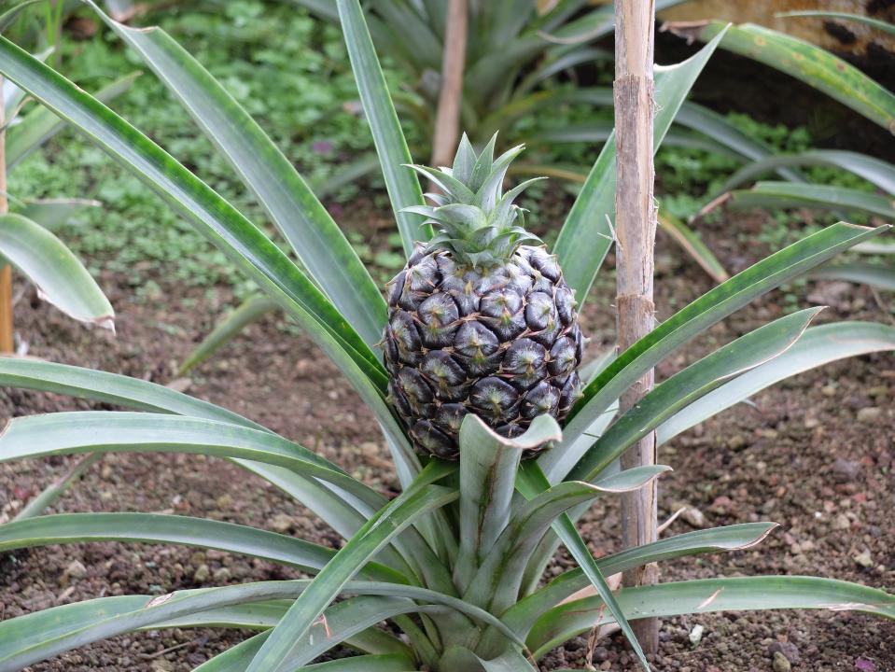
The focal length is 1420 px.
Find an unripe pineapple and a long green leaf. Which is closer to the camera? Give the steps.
Unripe pineapple: at (478, 315), depth ≈ 78.4 cm
Long green leaf: at (265, 176), depth ≈ 87.9 cm
Comparison: 78.4 < 87.9
Answer: unripe pineapple
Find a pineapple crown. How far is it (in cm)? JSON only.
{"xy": [476, 206], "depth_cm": 78.4}
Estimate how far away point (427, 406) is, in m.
0.809
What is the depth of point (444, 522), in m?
0.879
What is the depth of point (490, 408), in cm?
79.9
